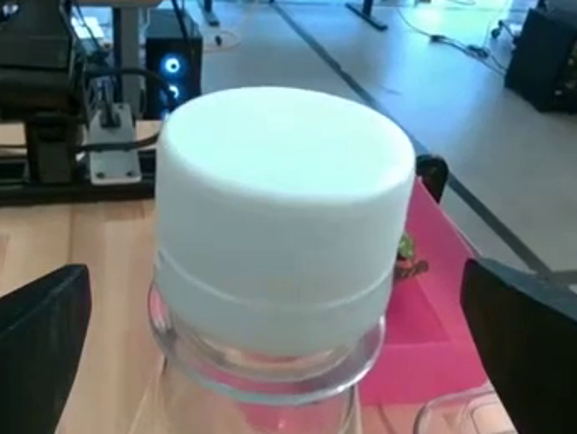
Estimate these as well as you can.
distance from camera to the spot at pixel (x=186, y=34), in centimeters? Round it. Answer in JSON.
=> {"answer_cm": 215}
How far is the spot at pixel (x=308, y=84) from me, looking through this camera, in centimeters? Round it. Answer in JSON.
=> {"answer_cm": 325}
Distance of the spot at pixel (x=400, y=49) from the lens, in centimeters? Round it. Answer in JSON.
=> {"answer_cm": 403}
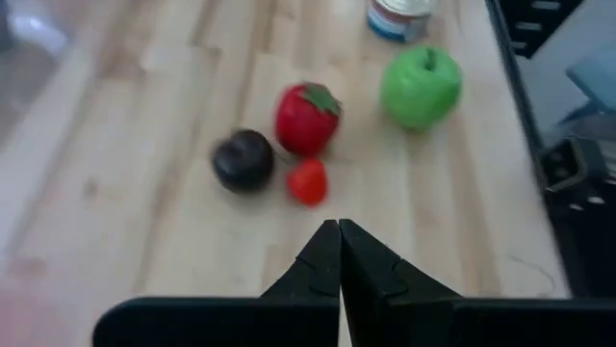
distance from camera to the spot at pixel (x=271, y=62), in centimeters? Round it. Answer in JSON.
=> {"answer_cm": 38}
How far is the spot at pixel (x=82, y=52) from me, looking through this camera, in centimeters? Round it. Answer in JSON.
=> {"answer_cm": 36}
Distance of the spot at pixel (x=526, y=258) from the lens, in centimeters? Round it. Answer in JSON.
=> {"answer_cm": 29}
